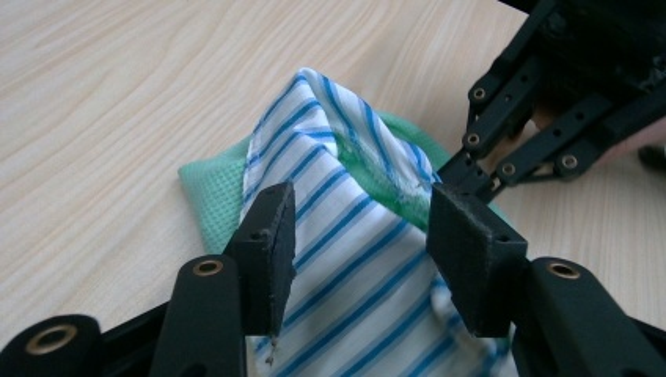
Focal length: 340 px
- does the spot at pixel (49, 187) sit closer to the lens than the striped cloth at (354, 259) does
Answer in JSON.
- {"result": false}
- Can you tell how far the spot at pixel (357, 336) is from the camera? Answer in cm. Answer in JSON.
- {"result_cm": 10.6}
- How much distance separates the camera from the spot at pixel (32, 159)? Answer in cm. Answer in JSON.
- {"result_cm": 17.2}
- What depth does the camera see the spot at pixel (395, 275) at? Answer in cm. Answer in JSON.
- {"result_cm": 10.5}
